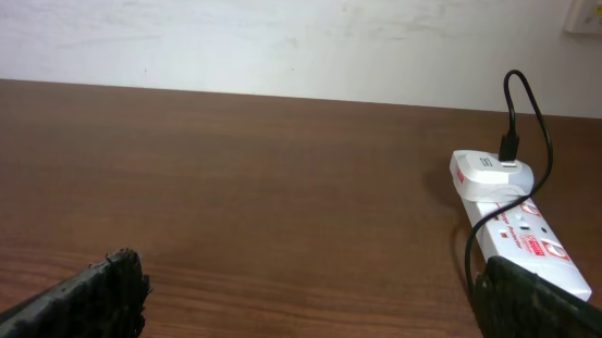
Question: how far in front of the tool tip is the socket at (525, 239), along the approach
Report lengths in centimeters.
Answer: 17.2 cm

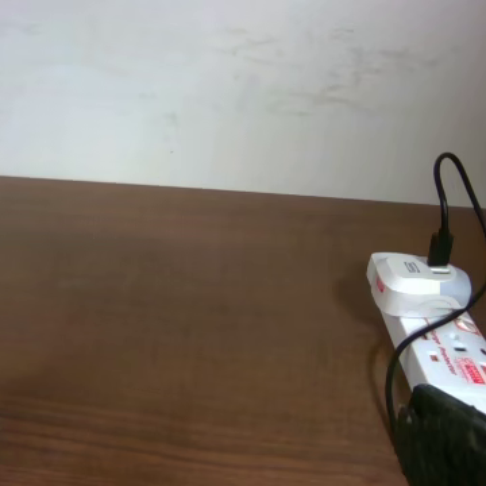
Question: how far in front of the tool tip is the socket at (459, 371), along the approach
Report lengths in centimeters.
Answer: 16.4 cm

